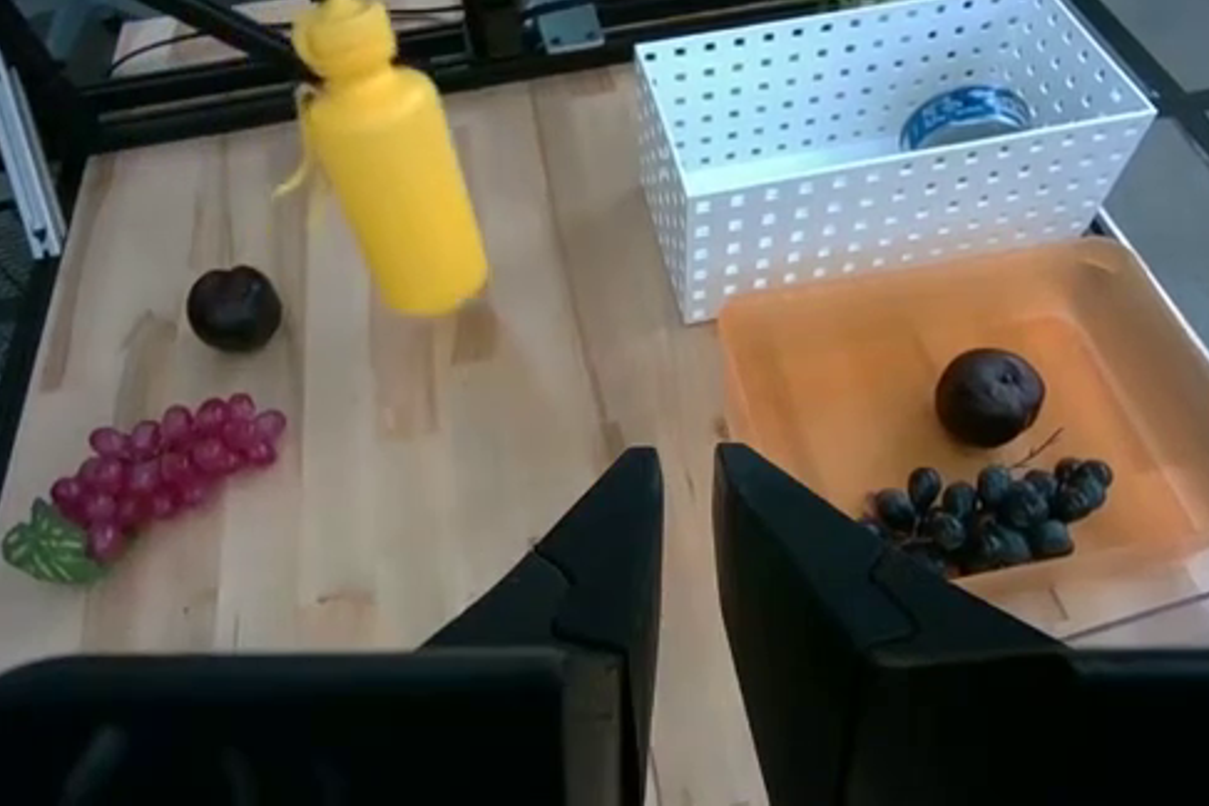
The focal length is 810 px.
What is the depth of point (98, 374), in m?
0.544
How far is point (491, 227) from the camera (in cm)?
60.3
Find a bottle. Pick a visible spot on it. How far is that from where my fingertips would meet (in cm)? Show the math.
Where the fingertips would meet: at (703, 491), depth ~ 10.9 cm
Bottle: at (376, 138), depth ~ 42.3 cm
Forward = object depth - fingertip depth = 42.3 - 10.9 = 31.4 cm
Right of the fingertips ~ -14.1 cm
Down from the fingertips ~ -13.1 cm
Distance = sqrt(forward**2 + right**2 + down**2) = sqrt(31.4**2 + (-14.1)**2 + (-13.1)**2) = 36.8 cm
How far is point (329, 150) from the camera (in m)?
0.432
